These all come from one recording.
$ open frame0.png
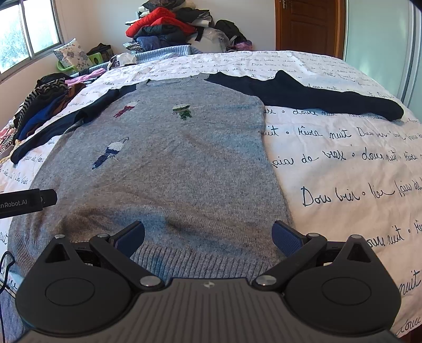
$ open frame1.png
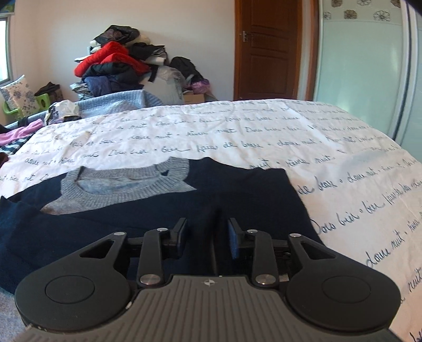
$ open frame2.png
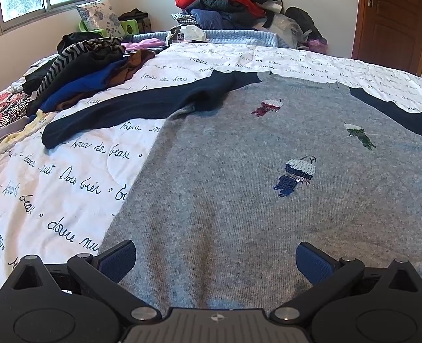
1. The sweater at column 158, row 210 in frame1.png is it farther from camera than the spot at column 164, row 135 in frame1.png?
no
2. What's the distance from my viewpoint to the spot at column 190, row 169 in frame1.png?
0.274 metres
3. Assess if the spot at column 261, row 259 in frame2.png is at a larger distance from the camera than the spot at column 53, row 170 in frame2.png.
no
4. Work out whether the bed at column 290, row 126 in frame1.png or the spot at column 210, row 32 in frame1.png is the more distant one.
the spot at column 210, row 32 in frame1.png
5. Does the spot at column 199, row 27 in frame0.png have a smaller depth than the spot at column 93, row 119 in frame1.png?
no
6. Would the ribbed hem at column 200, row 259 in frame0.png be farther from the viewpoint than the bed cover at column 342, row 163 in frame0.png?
no
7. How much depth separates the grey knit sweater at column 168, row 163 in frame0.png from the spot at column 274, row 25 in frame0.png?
1.589 metres
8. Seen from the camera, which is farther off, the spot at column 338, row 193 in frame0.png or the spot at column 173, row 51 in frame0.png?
the spot at column 173, row 51 in frame0.png
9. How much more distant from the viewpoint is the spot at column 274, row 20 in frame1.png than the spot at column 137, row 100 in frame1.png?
0.936 metres
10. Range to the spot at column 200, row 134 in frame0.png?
0.292 metres
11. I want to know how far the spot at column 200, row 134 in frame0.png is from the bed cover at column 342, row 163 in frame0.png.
0.210 metres
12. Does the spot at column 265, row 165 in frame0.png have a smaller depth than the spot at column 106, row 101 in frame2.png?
yes
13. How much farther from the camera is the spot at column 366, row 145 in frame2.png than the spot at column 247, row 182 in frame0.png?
0.081 metres
